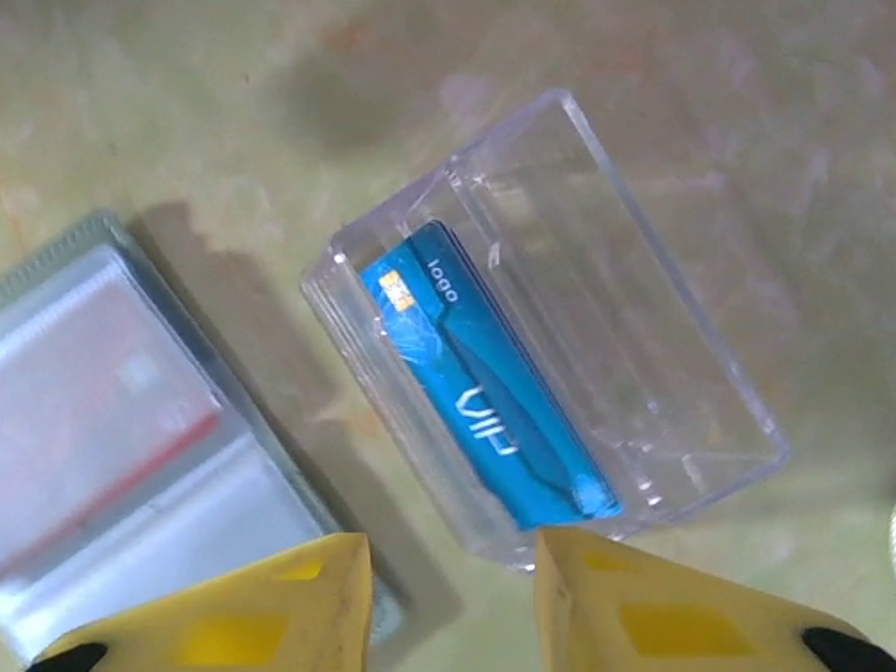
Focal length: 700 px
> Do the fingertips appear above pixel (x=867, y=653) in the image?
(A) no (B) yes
(B) yes
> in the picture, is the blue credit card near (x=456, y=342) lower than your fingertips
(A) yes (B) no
(B) no
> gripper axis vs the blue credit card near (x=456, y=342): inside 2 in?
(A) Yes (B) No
(A) Yes
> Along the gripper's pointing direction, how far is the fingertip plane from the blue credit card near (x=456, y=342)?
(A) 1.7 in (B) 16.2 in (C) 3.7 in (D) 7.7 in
(C) 3.7 in
